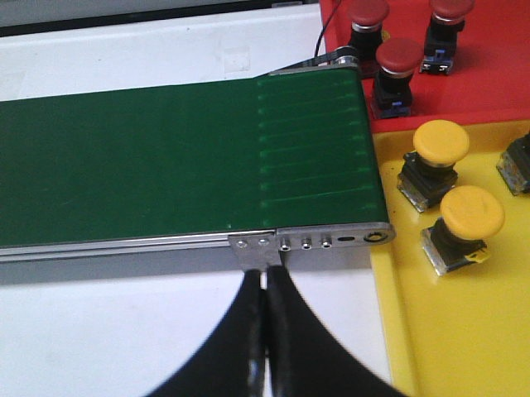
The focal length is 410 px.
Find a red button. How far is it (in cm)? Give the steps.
Location: (365, 12)
Edges: (348, 13), (387, 13)
Span in the image = 387 − 348 = 39 px
Physical span ≈ 3.5 cm
Depth = focal length × physical span / span in the image = 410 × 3.5 / 39 = 36.8 cm
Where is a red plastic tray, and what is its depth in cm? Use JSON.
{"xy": [486, 88], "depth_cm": 40.7}
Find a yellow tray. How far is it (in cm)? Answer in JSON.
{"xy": [457, 327], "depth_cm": 30.0}
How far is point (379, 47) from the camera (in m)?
0.347
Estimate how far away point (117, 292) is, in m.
0.348
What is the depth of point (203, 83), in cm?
36.0
